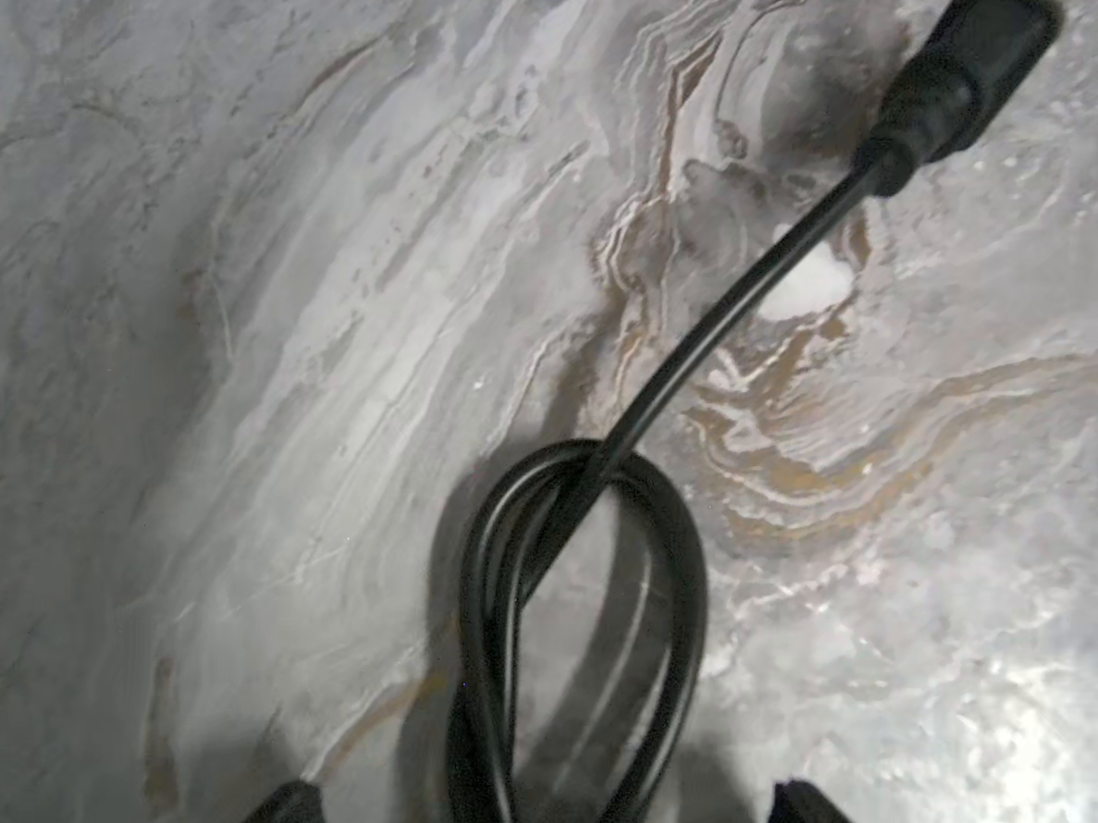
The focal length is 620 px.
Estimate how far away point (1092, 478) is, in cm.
11.5
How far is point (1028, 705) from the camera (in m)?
0.106
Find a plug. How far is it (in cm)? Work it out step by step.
Location: (994, 33)
Endpoints: (912, 57), (992, 117)
Apparent size = √((992 - 912)² + (117 - 57)²) = 100 px
Physical size ≈ 1.8 cm
Depth = focal length × physical size / apparent size = 620 × 1.8 / 100 = 11.2 cm
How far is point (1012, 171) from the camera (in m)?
0.131
